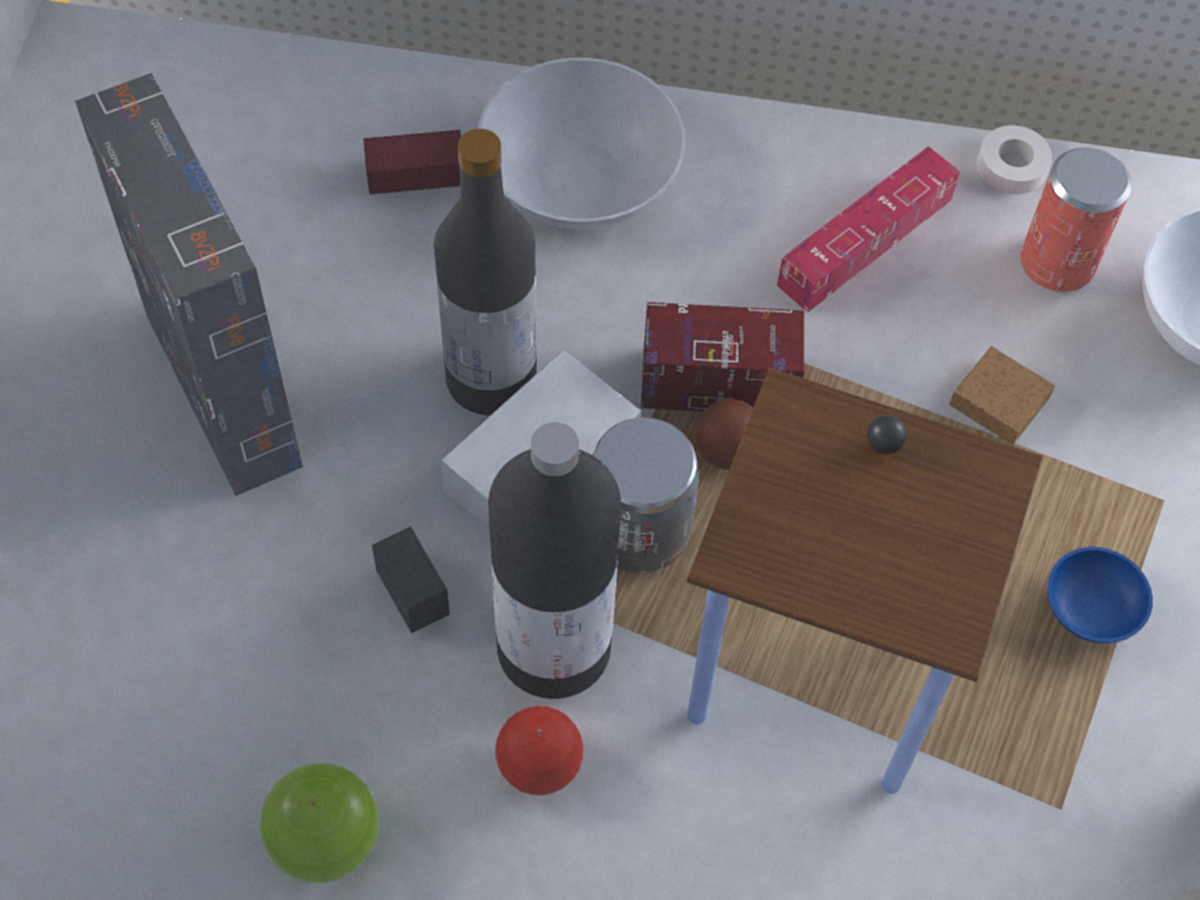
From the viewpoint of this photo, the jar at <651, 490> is 4.5 ft away.
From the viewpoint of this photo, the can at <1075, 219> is 5.0 ft away.
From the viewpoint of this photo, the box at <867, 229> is 5.2 ft away.
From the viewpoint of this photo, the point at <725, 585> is 3.9 ft away.
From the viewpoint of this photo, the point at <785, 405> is 4.1 ft away.
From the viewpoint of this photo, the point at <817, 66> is 5.8 ft away.
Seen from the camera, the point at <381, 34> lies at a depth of 6.0 ft.
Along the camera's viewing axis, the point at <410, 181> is 5.4 ft out.
